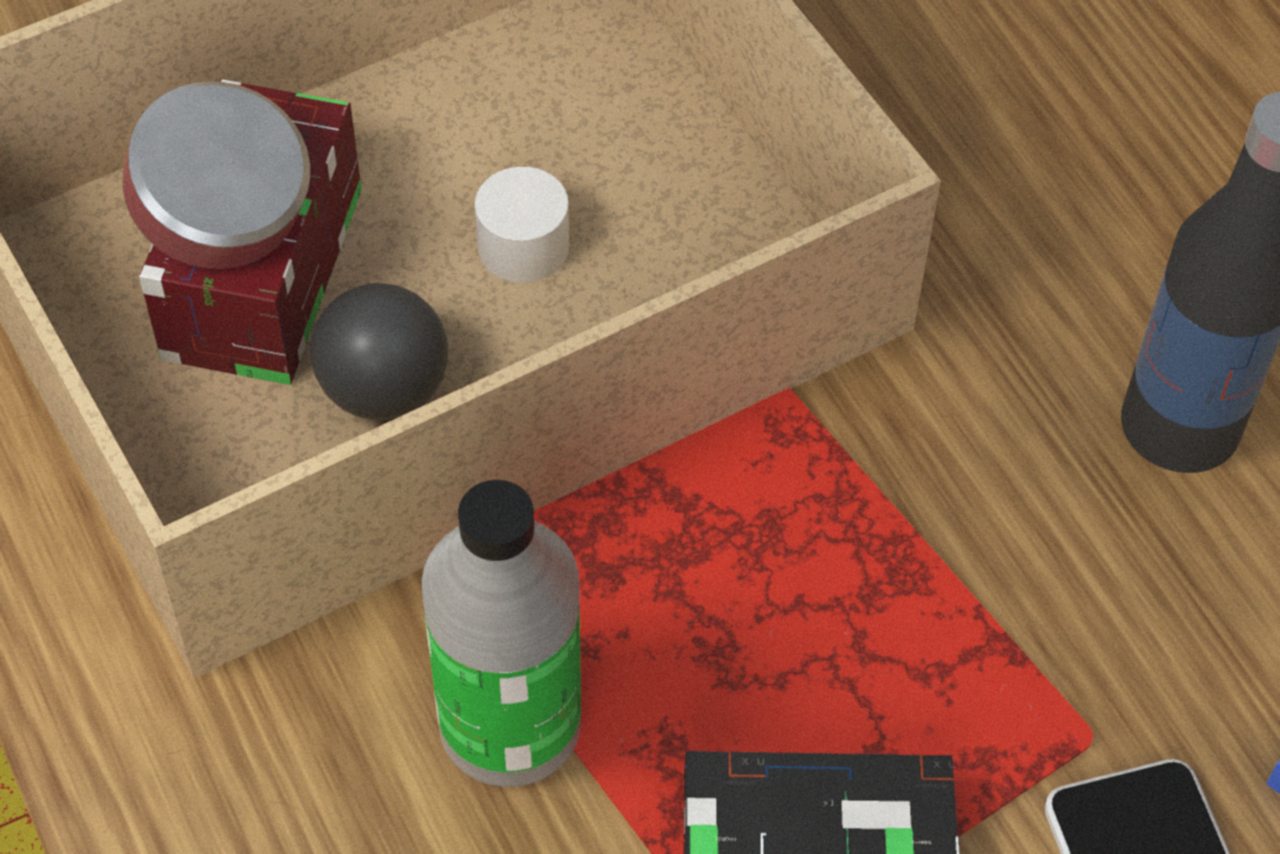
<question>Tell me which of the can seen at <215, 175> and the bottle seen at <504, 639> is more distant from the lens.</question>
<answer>The can.</answer>
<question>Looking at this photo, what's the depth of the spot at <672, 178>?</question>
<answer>130.5 cm.</answer>
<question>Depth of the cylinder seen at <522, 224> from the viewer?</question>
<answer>124.1 cm.</answer>
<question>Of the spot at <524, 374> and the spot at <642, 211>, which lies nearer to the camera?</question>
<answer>The spot at <524, 374>.</answer>
